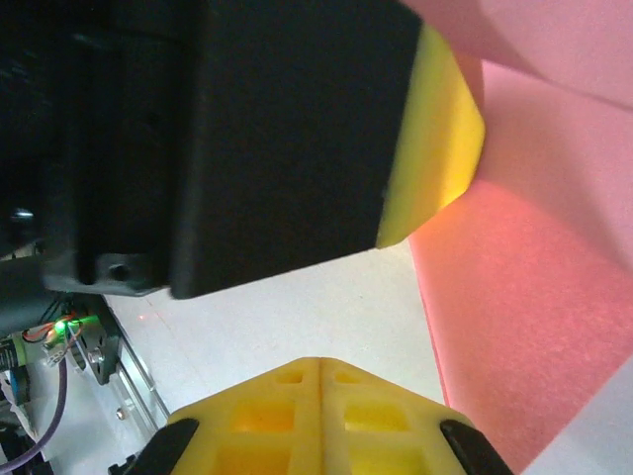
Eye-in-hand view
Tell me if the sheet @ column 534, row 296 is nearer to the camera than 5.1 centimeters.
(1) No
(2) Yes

1

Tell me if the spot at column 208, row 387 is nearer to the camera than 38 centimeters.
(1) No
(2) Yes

2

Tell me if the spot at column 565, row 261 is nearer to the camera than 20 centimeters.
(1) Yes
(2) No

1

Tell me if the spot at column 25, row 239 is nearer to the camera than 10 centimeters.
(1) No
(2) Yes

2

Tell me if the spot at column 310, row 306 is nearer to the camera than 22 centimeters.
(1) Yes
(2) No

1

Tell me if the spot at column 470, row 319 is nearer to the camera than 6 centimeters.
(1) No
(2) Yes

1

